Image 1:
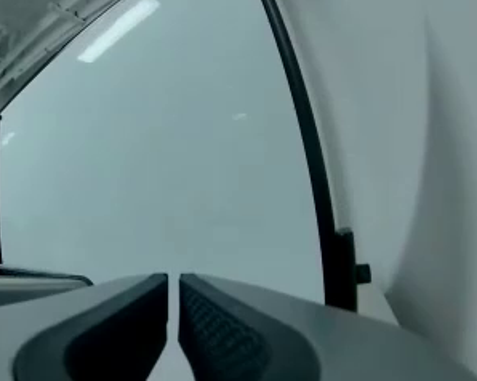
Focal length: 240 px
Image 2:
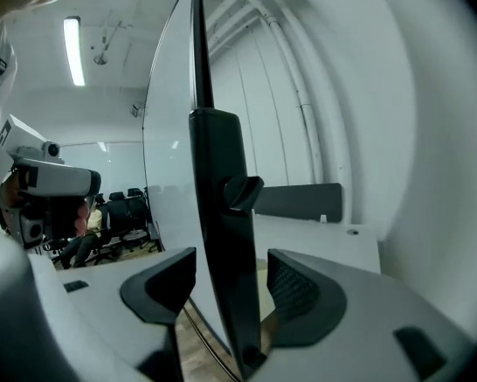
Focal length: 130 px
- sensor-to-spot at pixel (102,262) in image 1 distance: 486 mm.
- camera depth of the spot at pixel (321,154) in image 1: 321 mm.
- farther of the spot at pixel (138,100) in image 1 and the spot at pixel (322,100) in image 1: The spot at pixel (322,100) in image 1.
